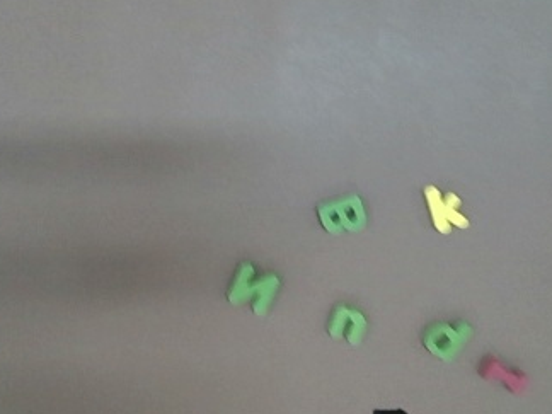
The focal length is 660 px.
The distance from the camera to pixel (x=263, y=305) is 0.50 meters.
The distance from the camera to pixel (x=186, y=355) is 0.50 meters.
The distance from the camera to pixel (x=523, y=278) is 0.51 meters.
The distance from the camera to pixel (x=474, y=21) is 0.48 meters.
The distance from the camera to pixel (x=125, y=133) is 0.48 meters.
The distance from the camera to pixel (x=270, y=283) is 0.49 meters.
